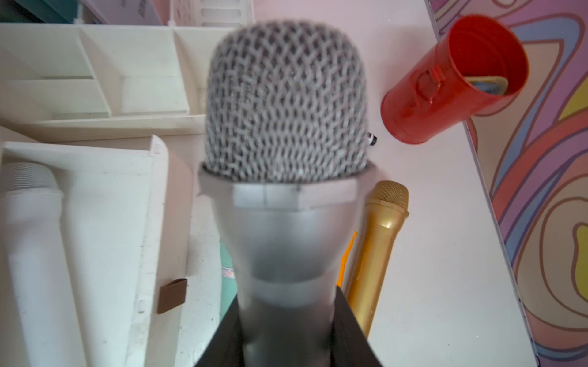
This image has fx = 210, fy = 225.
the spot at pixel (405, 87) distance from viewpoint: 26.9 centimeters
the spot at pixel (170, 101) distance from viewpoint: 24.6 centimeters
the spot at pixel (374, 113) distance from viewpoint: 31.7 centimeters
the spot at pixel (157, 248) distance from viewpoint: 17.0 centimeters
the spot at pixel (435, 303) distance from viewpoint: 27.1 centimeters
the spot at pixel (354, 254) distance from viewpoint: 26.7 centimeters
